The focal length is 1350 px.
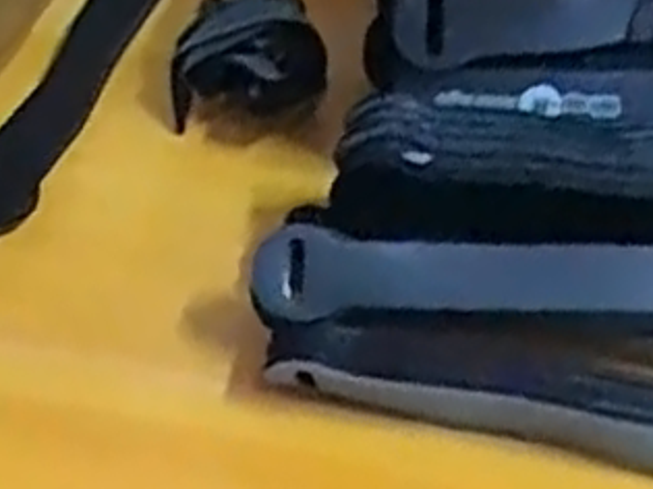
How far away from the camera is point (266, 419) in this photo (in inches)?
15.89

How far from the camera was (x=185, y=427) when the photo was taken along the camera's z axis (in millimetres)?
402

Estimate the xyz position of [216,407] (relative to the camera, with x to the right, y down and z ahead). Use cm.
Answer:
(-3.3, 4.9, 40.8)

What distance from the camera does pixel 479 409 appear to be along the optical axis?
394 millimetres

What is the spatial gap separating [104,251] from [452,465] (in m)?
0.137

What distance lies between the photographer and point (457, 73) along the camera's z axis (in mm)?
455

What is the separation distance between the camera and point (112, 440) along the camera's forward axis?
0.397 m

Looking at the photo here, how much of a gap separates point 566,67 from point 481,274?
0.307 feet

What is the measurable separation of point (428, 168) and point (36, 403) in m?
0.138

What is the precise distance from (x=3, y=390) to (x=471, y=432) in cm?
14.0

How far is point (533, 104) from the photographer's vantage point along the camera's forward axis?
454 mm

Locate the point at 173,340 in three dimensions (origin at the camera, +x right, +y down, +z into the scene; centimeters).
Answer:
(-4.9, 3.1, 42.5)

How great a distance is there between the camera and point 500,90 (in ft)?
1.490

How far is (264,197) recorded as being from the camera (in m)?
0.485

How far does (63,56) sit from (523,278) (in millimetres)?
237

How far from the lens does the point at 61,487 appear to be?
378 mm

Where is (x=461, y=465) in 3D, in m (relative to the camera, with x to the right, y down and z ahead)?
(0.037, 0.062, 0.391)
